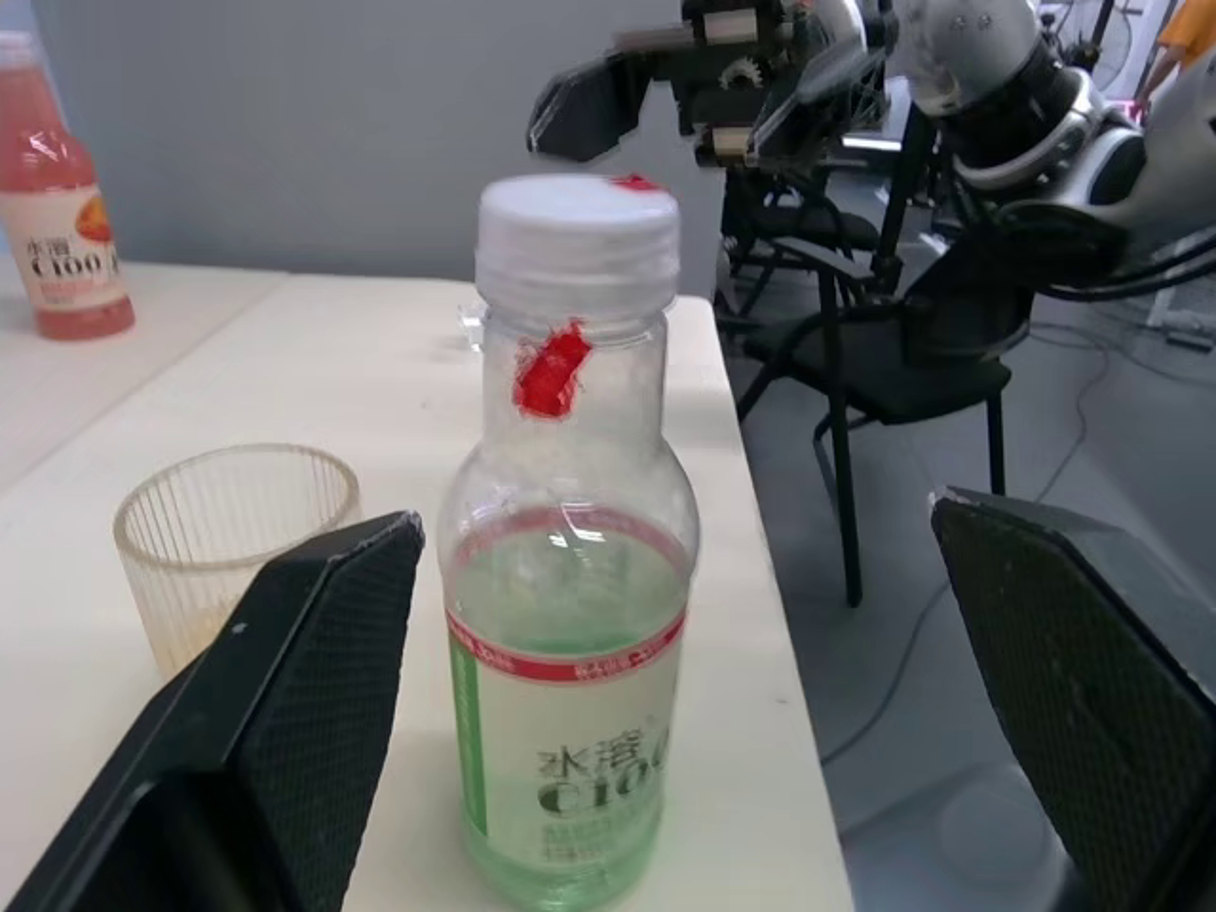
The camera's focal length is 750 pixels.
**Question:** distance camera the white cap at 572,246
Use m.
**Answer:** The depth is 0.135 metres.

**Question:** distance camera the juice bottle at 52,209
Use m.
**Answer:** The depth is 0.503 metres.

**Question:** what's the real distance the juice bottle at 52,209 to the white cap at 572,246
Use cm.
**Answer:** Somewhere around 53.8 centimetres.

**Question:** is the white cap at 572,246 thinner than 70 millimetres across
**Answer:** yes

